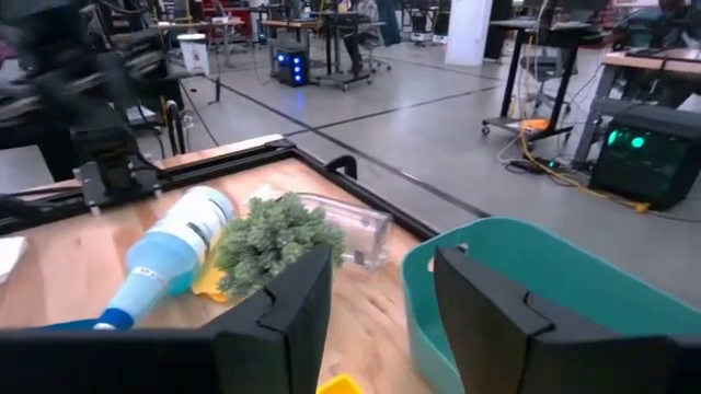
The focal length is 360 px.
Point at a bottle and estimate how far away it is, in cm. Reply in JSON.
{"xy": [167, 255], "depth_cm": 43.9}
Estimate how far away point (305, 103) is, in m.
4.558
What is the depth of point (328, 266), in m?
0.095
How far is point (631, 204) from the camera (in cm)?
235.9
